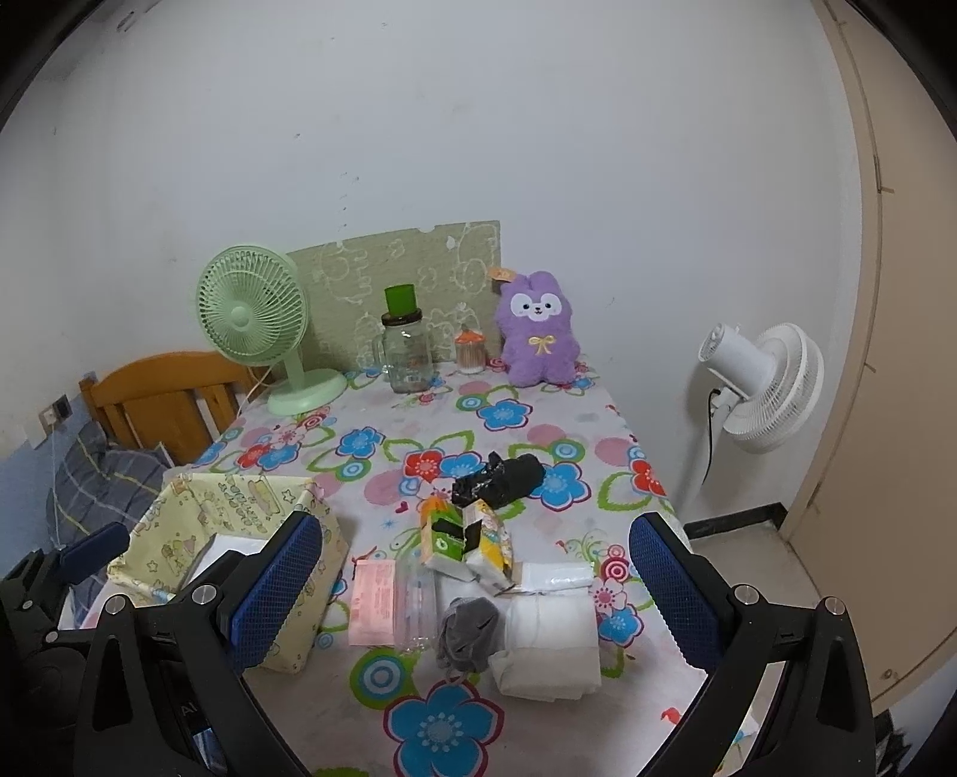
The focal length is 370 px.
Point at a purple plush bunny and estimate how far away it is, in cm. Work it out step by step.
Pixel: (533, 317)
Opposite edges: (504, 336), (570, 324)
Size in the image = sqrt((570 - 504)**2 + (336 - 324)**2) = 67 px
True size ~ 12.1 cm
Depth = focal length * true size / size in the image = 370 * 12.1 / 67 = 66.8 cm
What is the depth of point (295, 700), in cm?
19.9
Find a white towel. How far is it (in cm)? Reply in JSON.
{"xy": [549, 657], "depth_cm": 21.5}
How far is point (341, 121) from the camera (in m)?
0.53
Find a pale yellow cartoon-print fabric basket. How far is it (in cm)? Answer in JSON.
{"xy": [201, 505], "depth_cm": 33.0}
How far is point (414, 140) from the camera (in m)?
0.56
